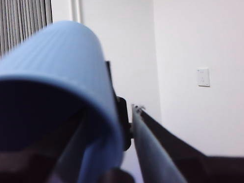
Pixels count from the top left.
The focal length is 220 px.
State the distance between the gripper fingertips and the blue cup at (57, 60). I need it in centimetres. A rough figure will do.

It measures 5 centimeters.

